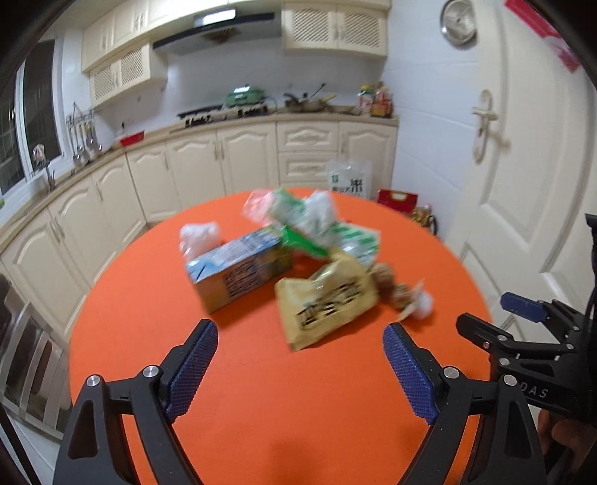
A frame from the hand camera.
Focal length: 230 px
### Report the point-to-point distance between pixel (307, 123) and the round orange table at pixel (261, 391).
Approximately 63.6 inches

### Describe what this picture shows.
A kitchen with cream-colored cabinets is seen behind an orange table holding a box, a yellowish package and some plastic bags, with black gripper jaws in the foreground.

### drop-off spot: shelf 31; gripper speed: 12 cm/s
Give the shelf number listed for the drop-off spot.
Shelf 31

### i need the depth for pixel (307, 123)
Approximately 56.2 inches

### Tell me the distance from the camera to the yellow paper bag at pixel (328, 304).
Approximately 10.0 inches

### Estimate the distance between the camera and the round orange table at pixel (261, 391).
Approximately 8.1 inches

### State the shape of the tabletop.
The tabletop is round.

